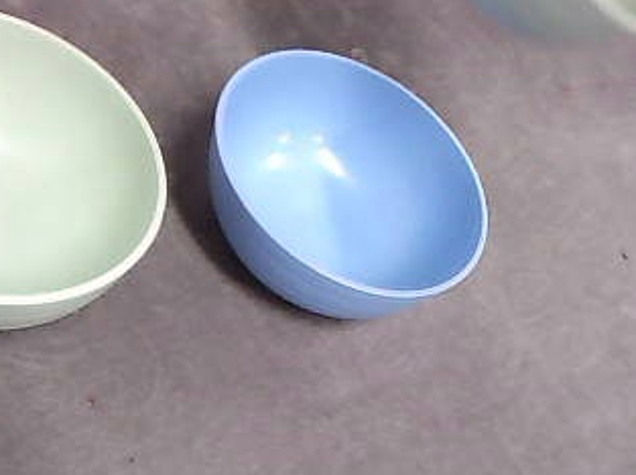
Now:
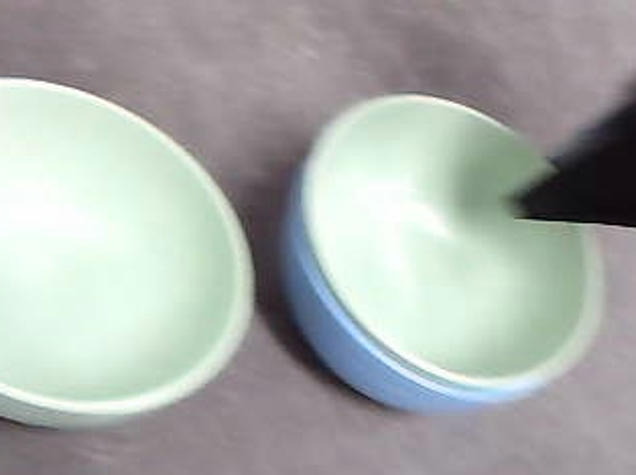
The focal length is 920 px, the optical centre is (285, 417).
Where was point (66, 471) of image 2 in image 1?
out of view
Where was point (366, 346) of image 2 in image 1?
[283, 250]
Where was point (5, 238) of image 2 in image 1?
out of view
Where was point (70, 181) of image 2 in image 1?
out of view
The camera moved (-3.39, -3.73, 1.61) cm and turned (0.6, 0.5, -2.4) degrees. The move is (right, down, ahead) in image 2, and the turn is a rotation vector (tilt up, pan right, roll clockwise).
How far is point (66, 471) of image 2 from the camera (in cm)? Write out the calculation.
Same point in image 1: out of view, so can't triangulate
Depth by eye ≈ 34.9 cm
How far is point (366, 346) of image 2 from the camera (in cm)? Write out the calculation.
Same point in image 1: (283, 250)
Lens distortion: small
With the camera's turn undone = (283, 250) rotated by (-0.6, -0.5, 2.4) degrees = (282, 260)
Shift in y = 260 − 346 = -86 px
Pixels from centre = 260 − 417 = -157 px
Depth = (focal length × move down − pixels from centre × move ahead) / shift = (920 × (-3.73) − (-157) × 1.61) / (-86) = (-3431.6 − (-252.77)) / (-86) = -3178.83 / (-86) = 37.0 cm
